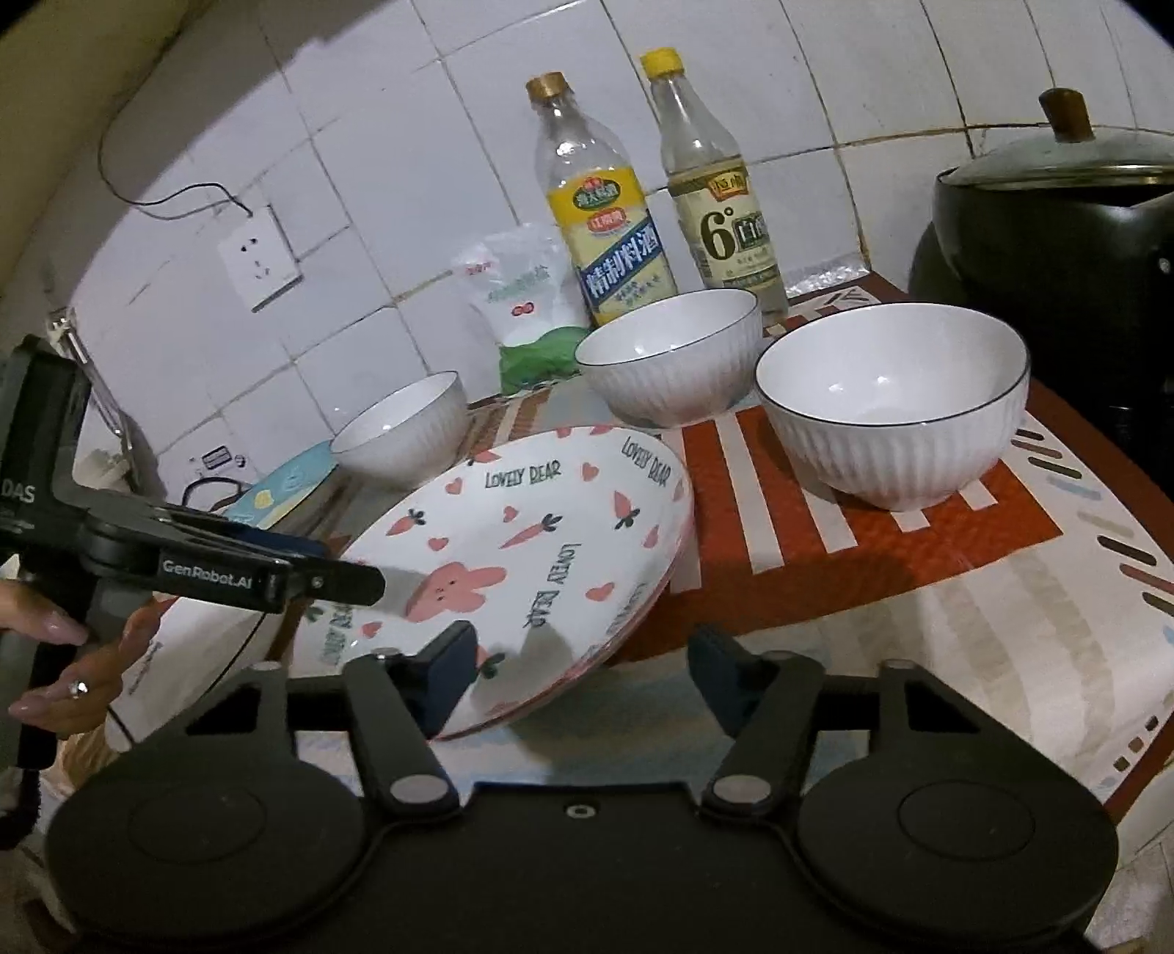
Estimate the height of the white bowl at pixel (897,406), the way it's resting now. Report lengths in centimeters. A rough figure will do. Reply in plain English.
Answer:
It's 6 cm tall.
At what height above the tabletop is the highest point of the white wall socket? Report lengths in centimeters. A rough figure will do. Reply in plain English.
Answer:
It reaches 29 cm.
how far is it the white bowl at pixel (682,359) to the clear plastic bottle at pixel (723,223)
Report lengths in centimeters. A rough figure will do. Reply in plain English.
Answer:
Close to 18 cm.
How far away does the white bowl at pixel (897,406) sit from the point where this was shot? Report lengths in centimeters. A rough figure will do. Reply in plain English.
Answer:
Approximately 22 cm.
